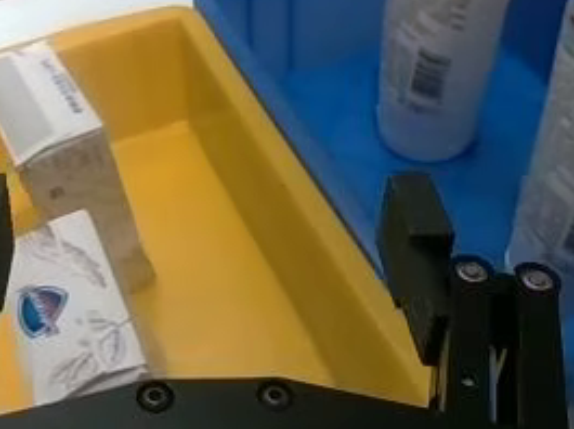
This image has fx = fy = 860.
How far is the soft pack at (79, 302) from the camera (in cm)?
25.5
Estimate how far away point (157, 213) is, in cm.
42.4
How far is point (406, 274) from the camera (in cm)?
16.3
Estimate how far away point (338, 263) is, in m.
0.308
